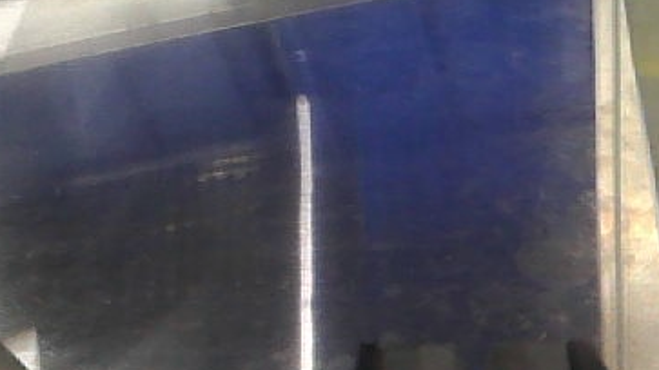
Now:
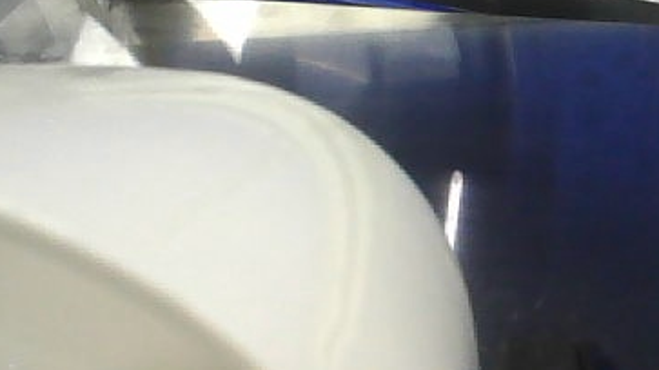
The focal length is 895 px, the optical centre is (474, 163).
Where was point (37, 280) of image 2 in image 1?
out of view
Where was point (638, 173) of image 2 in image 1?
[400, 73]
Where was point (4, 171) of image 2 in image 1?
out of view
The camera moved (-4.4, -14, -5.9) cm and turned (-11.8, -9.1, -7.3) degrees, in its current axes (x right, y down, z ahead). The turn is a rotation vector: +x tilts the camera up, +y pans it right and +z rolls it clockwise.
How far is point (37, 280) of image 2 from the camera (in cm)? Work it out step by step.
Same point in image 1: out of view, so can't triangulate
Estimated depth ≈ 14.4 cm
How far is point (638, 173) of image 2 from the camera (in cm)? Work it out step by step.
Same point in image 1: (400, 73)
Lens distortion: small
Without the rotation = (400, 73) rotated by (11.8, 9.1, 7.3) degrees = (567, -120)
Shift in y = -120 − 173 = -293 px
Pixels from centre = -120 − 163 = -283 px
Depth = (focal length × move down − pixels from centre × move ahead) ÷ shift = (895 × (-14) − (-283) × (-5.9)) ÷ (-293) = (-12530 − 1669.7) ÷ (-293) = -14199.7 ÷ (-293) = 48.5 cm
